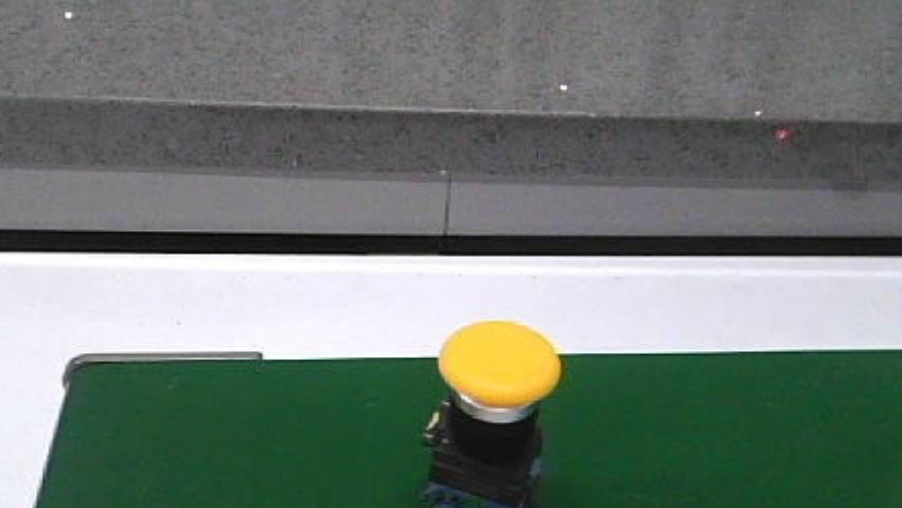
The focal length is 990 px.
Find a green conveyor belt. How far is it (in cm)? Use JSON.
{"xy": [797, 498], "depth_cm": 37.7}
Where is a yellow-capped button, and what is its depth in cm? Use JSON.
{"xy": [498, 362], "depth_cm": 30.0}
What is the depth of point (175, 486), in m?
0.363
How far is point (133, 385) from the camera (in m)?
0.401
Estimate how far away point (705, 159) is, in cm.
57.8
